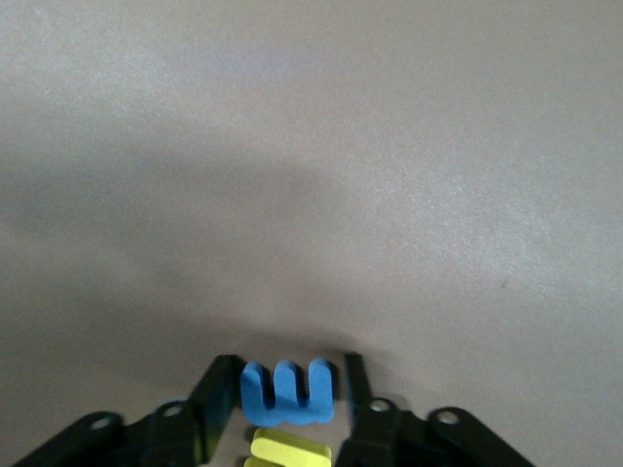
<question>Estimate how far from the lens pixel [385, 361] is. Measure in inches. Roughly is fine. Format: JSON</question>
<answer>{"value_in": 6}</answer>
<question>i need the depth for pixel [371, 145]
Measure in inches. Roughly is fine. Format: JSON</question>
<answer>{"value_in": 6}</answer>
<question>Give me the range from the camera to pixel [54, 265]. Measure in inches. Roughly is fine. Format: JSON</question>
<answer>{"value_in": 6}</answer>
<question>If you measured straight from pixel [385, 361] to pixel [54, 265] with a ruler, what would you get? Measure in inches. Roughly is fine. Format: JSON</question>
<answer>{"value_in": 5}</answer>
